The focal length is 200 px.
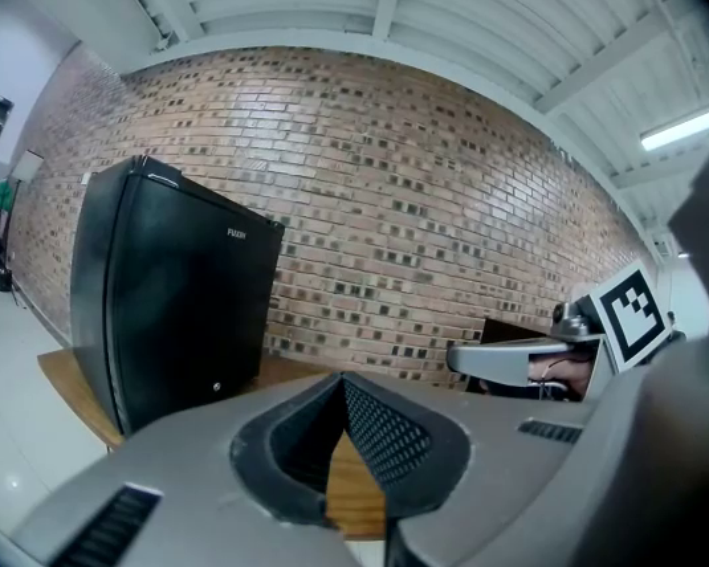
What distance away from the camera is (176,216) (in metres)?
0.227

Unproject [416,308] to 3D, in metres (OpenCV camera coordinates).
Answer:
(0.297, 0.119, 0.944)

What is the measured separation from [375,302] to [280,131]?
0.968 m

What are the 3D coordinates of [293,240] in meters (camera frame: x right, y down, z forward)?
(-0.271, -0.191, 0.850)

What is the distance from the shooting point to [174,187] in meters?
0.207

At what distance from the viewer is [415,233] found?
0.917 meters

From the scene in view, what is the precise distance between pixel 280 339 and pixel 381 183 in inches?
34.39

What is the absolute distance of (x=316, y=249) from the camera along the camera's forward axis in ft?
2.842

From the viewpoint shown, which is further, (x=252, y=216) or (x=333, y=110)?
(x=333, y=110)

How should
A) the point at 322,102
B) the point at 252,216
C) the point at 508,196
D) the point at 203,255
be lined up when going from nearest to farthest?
1. the point at 203,255
2. the point at 252,216
3. the point at 322,102
4. the point at 508,196

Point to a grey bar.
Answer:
(524, 358)

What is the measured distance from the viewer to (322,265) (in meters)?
0.875

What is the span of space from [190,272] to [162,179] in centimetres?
15.7

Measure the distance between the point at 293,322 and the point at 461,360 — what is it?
0.817 m

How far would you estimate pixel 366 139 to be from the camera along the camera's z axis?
0.852 meters

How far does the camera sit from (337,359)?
35.99 inches

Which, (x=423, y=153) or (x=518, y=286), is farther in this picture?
(x=518, y=286)

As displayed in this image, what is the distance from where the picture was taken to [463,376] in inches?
39.84
